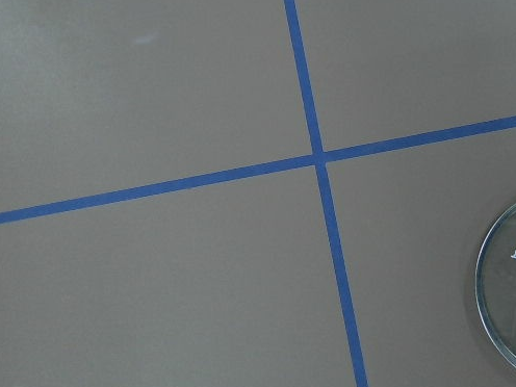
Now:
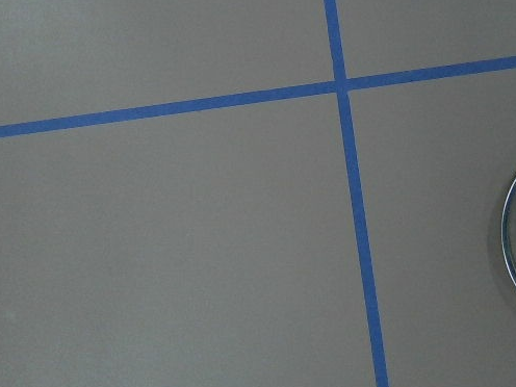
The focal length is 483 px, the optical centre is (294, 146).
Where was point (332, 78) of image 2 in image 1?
[310, 152]
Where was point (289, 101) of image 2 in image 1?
[272, 175]
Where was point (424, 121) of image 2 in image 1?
[398, 188]
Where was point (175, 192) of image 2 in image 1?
[170, 266]
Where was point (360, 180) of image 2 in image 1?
[341, 246]
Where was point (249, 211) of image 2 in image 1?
[239, 280]
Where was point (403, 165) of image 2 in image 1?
[380, 230]
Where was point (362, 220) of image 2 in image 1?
[345, 283]
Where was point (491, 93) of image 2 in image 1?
[458, 158]
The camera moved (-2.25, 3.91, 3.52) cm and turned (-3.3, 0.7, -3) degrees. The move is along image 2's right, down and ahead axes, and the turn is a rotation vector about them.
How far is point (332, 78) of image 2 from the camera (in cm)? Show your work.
Same point in image 1: (310, 152)
Lens distortion: small
Corrected for the turn = (310, 152) rotated by (3.3, -0.7, 3) degrees = (304, 125)
Shift in y = 125 - 78 = 47 px
Pixels from centre = 125 - 146 = -21 px
Depth = (focal length * move down - pixels from centre * move ahead) / shift = (483 * 3.91 - (-21) * 3.52) / 47 = (1888.53 - (-73.92)) / 47 = 1962.45 / 47 = 41.8 cm
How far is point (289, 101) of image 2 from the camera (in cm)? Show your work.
Same point in image 1: (272, 175)
Lens distortion: small
Corrected for the turn = (272, 175) rotated by (3.3, -0.7, 3) degrees = (265, 146)
Shift in y = 146 - 101 = 45 px
Pixels from centre = 146 - 146 = 0 px
Depth = (focal length * move down - pixels from centre * move ahead) / shift = (483 * 3.91 - 0 * 3.52) / 45 = (1888.53 - 0) / 45 = 1888.53 / 45 = 42.0 cm
